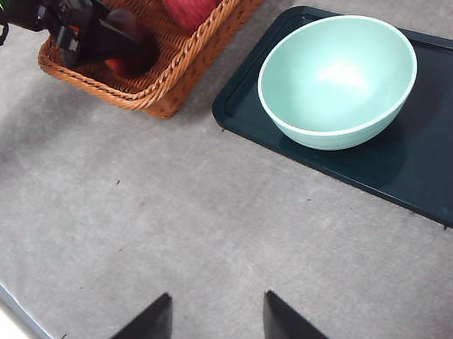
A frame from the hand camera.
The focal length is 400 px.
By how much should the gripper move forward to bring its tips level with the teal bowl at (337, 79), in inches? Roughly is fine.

11 in

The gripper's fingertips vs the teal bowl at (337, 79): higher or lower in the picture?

Lower

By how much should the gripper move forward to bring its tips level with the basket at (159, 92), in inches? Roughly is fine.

11 in

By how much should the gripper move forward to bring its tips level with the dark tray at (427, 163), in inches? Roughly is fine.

8 in

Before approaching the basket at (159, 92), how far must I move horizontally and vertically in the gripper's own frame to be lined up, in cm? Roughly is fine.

Left by 5 cm; up by 4 cm

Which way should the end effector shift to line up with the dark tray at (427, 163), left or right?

Right

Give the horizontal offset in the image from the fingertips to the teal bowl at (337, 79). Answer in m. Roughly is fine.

Right by 0.11 m

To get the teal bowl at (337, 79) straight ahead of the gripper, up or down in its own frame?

Up

